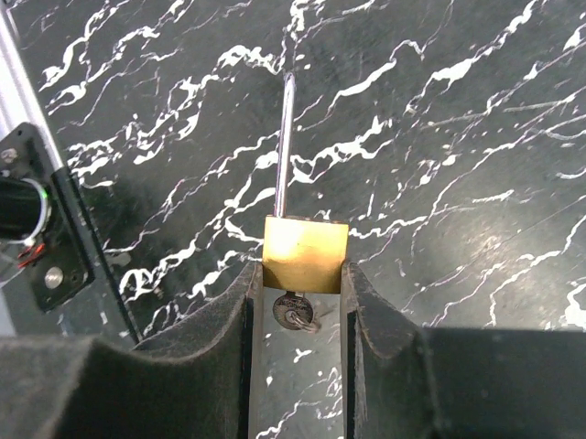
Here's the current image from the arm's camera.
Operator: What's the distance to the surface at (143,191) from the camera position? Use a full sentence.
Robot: Seen from the camera, the surface at (143,191) lies at a depth of 0.384 metres.
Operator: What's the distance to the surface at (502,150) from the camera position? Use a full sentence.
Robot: Seen from the camera, the surface at (502,150) lies at a depth of 0.269 metres.
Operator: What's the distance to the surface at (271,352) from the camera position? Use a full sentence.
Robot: Seen from the camera, the surface at (271,352) lies at a depth of 0.317 metres.
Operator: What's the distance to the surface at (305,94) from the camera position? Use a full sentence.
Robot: Seen from the camera, the surface at (305,94) lies at a depth of 0.333 metres.
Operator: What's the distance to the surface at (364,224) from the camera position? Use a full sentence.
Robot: Seen from the camera, the surface at (364,224) lies at a depth of 0.300 metres.
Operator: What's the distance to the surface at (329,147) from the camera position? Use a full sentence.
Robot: Seen from the camera, the surface at (329,147) lies at a depth of 0.319 metres.
